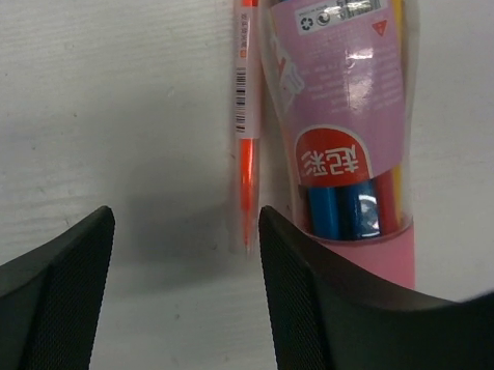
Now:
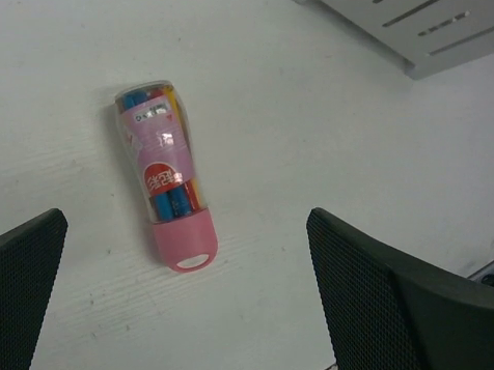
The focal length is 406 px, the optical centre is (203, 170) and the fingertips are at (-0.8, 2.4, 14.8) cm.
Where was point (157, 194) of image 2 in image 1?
[316, 186]
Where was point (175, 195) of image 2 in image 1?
[353, 196]
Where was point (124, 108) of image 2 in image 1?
out of view
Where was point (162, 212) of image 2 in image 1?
[319, 221]
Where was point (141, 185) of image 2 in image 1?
[287, 155]
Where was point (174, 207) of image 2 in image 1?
[347, 220]
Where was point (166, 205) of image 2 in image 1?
[331, 211]
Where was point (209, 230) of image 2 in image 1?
[405, 274]
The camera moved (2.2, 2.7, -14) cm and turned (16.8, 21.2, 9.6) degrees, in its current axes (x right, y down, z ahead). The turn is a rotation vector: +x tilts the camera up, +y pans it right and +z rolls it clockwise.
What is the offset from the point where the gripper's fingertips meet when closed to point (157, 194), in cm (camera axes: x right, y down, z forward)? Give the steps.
Match in image 1: (316, 186)
Lens distortion: small
Without the rotation = (316, 186) rotated by (-16.8, -21.2, -9.6) degrees = (176, 301)
Shift in y = 301 − 194 = 107 px
Pixels from centre = 301 − 170 = 131 px
Depth = (focal length × move down − pixels from centre × move ahead) / shift = (406 × 2.7 − 131 × (-14)) / 107 = (1096.2 − (-1834)) / 107 = 2930.2 / 107 = 27.4 cm
Right of the camera = (x − centre x) × depth / focal length = (157 − 203) × 27.4 / 406 = -3.1 cm
Down from the camera = (y − centre y) × depth / focal length = (194 − 170) × 27.4 / 406 = 1.6 cm
Offset = (right, down, depth) − fingertips = (-3.1, 1.6, 27.4) − (-0.8, 2.4, 14.8) = (-2.3, -0.8, 12.6) cm
Would the fingertips close on that exact spot? no
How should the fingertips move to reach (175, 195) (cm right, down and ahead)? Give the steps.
Match in image 1: (353, 196)
Lens distortion: small
Without the rotation = (353, 196) rotated by (-16.8, -21.2, -9.6) degrees = (212, 303)
Shift in y = 303 − 195 = 108 px
Pixels from centre = 303 − 170 = 133 px
Depth = (focal length × move down − pixels from centre × move ahead) / shift = (406 × 2.7 − 133 × (-14)) / 108 = (1096.2 − (-1862)) / 108 = 2958.2 / 108 = 27.4 cm
Right of the camera = (x − centre x) × depth / focal length = (175 − 203) × 27.4 / 406 = -1.9 cm
Down from the camera = (y − centre y) × depth / focal length = (195 − 170) × 27.4 / 406 = 1.7 cm
Offset = (right, down, depth) − fingertips = (-1.9, 1.7, 27.4) − (-0.8, 2.4, 14.8) = (-1.1, -0.7, 12.6) cm
Would the fingertips close on that exact spot? no
